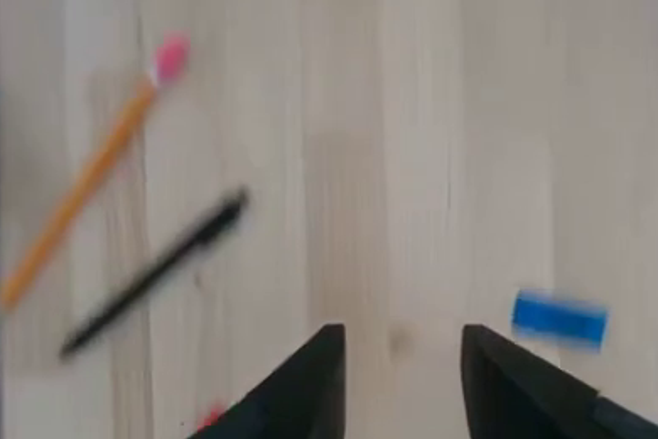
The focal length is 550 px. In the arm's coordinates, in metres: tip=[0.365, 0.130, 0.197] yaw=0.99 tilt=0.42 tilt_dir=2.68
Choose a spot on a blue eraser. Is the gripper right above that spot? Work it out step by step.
Blue eraser: at (559, 318)
Spot straight below the gripper: (383, 321)
Error right in the image ≈ 0.100 m
Error up in the image ≈ 0.002 m
Image right, in the arm's axes = (cos(yaw), sin(yaw)) = (cos(0.99), sin(0.99)) = (0.549, 0.836)
Image up, in the arm's axes = (-sin(yaw), cos(yaw)) = (-0.836, 0.549)
Move = error right × image right + error up × image up = 0.100 × (0.549, 0.836) + 0.002 × (-0.836, 0.549) = (0.053, 0.085) m
New position = tip + move = (0.365, 0.130) + (0.053, 0.085) = (0.418, 0.215) m
Distance to move = √(0.053² + 0.085²) = 0.100 m
Lined up (within 0.02 m)? 0.100 ≥ 0.02, so no
